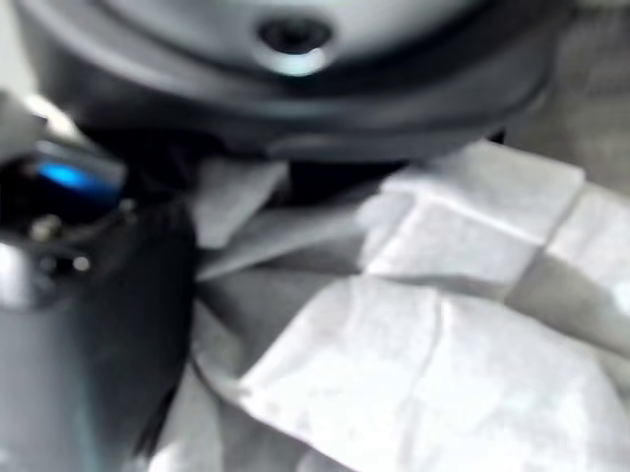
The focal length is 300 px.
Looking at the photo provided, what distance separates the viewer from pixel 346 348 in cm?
7.3

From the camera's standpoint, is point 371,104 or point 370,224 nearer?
point 371,104

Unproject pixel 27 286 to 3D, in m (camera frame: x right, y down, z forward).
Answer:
(-0.044, 0.006, 0.046)

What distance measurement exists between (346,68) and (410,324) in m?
0.06

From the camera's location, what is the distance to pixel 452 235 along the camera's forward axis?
0.08 meters

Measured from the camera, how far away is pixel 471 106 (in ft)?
0.18

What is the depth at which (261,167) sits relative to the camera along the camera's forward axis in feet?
0.22

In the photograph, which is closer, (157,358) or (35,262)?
(35,262)

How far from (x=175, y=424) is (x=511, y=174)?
0.363ft

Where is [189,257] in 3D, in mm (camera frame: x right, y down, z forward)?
(-30, 3, 72)

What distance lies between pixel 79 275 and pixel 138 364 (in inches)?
0.95

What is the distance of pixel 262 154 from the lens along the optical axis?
2.53 inches

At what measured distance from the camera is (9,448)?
56 millimetres

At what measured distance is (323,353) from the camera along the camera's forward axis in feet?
0.24

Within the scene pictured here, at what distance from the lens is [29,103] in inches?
2.97

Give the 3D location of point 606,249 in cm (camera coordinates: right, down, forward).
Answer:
(7.9, 0.1, 8.0)

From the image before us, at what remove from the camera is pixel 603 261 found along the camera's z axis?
8.0cm

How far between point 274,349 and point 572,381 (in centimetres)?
7.1

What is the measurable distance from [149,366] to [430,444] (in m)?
0.07

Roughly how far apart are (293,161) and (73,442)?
71 mm
